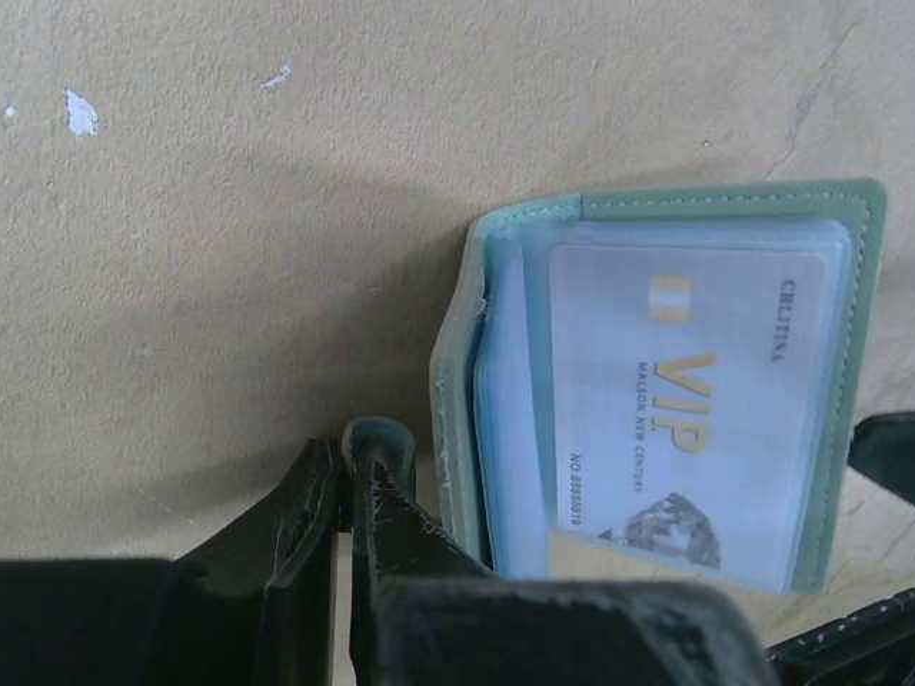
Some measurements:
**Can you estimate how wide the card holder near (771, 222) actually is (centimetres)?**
Roughly 8.4 centimetres.

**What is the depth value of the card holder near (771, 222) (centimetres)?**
Roughly 11.5 centimetres.

